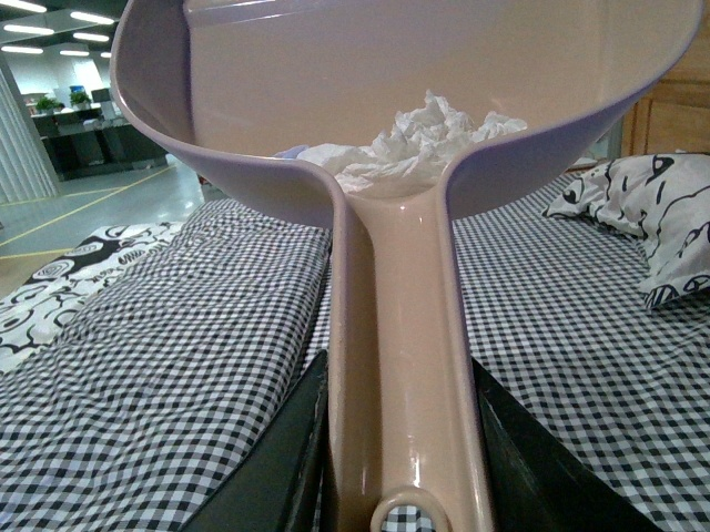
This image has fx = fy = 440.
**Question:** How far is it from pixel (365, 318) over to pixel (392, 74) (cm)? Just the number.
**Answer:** 14.8

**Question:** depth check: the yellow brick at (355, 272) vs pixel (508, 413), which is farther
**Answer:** No yellow brick in view.

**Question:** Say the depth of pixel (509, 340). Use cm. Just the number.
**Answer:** 73.3

